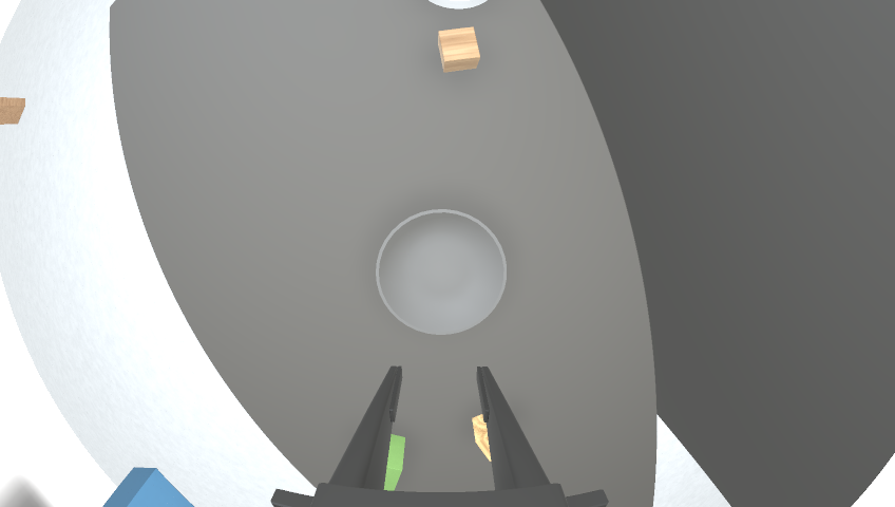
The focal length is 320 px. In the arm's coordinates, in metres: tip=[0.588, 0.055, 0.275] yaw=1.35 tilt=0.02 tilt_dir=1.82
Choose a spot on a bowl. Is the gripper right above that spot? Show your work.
Bowl: pixel (441, 271)
Where the gripper would land: (437, 271)
Error right in the picture ~ 0.004 m
Error up in the picture ~ 0.000 m
Picture right, in the arm's axes = (cos(yaw), sin(yaw)) = (cos(1.35), sin(1.35)) = (0.219, 0.976)
Picture up, in the arm's axes = (-sin(yaw), cos(yaw)) = (-0.976, 0.219)
Move = error right * picture right + error up * picture up = 0.004 * (0.219, 0.976) + 0.000 * (-0.976, 0.219) = (0.001, 0.004) m
Target = tip + move = (0.588, 0.055) + (0.001, 0.004) = (0.589, 0.059) m
Length of the move = sqrt(0.001**2 + 0.004**2) = 0.004 m
Lined up (within 0.02 m)? 0.004 < 0.02, so yes
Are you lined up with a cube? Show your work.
Cube: pixel (458, 49)
Where the gripper would land: (437, 271)
Error right in the picture ~ 0.017 m
Error up in the picture ~ 0.213 m
Picture right, in the arm's axes = (cos(yaw), sin(yaw)) = (cos(1.35), sin(1.35)) = (0.219, 0.976)
Picture up, in the arm's axes = (-sin(yaw), cos(yaw)) = (-0.976, 0.219)
Move = error right * picture right + error up * picture up = 0.017 * (0.219, 0.976) + 0.213 * (-0.976, 0.219) = (-0.204, 0.063) m
Target = tip + move = (0.588, 0.055) + (-0.204, 0.063) = (0.384, 0.118) m
Length of the move = sqrt((-0.204)**2 + 0.063**2) = 0.214 m
Lined up (within 0.02 m)? 0.214 >= 0.02, so no
